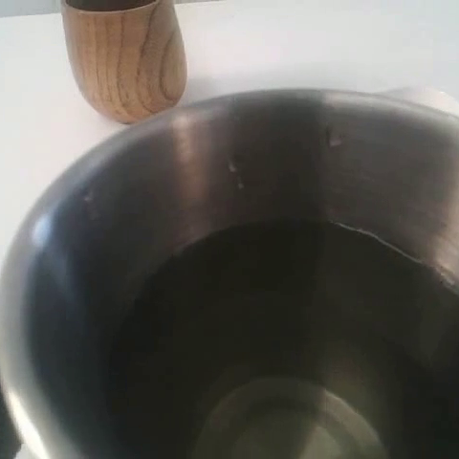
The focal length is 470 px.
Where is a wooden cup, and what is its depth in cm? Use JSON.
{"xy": [124, 43], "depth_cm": 28.1}
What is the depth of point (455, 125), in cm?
9.0
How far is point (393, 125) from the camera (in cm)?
9.6
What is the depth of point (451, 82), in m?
0.382
